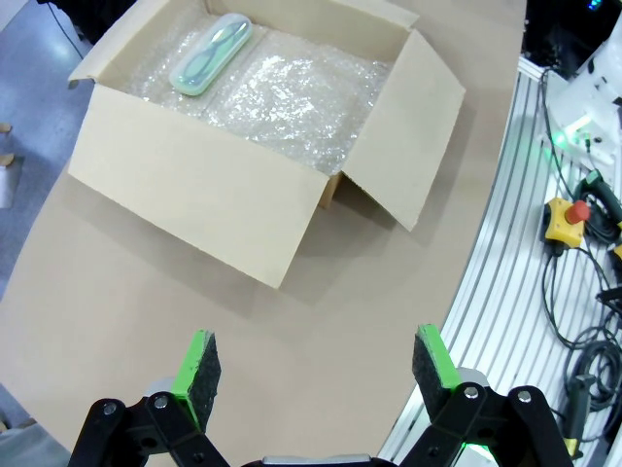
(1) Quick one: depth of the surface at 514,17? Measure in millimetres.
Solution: 559
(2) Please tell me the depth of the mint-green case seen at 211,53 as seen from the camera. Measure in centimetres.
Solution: 46.4
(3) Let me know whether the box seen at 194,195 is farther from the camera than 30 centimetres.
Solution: yes
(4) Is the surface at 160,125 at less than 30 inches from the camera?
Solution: yes
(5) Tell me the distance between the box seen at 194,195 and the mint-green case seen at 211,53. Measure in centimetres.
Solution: 25.0
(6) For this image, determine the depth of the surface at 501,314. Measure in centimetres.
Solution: 55.8
